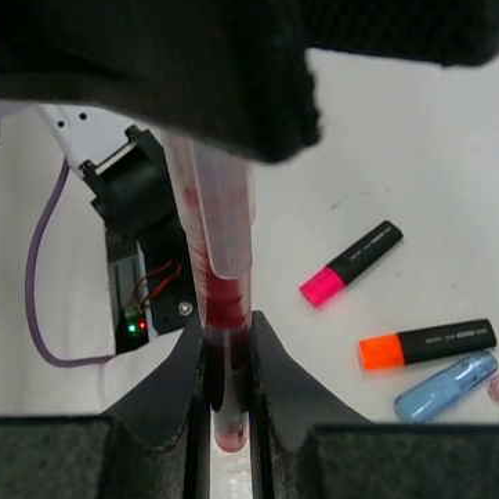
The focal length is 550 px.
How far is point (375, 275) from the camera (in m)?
0.49
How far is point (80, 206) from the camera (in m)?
0.63
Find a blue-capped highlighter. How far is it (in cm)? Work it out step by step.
Position in the image: (434, 396)
Opposite edges: (438, 374), (455, 403)
Size in the image = √((455 − 438)² + (403 − 374)²) = 34 px
Physical size ≈ 2.5 cm
Depth = focal length × physical size / size in the image = 550 × 2.5 / 34 = 40.4 cm
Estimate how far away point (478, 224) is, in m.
0.48
